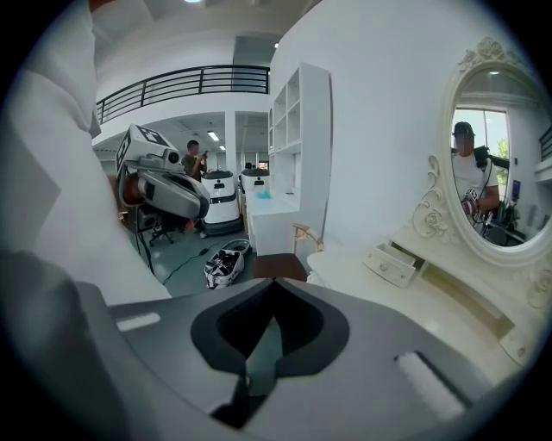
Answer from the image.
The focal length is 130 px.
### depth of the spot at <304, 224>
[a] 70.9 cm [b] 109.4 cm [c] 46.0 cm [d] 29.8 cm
b

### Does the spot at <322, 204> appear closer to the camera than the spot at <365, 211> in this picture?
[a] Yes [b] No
b

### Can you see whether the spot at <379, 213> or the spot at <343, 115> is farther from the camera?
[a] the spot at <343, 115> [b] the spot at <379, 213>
a

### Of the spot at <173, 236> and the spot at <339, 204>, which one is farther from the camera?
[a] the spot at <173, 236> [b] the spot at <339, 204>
a

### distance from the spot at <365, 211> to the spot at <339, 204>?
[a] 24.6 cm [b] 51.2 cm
a

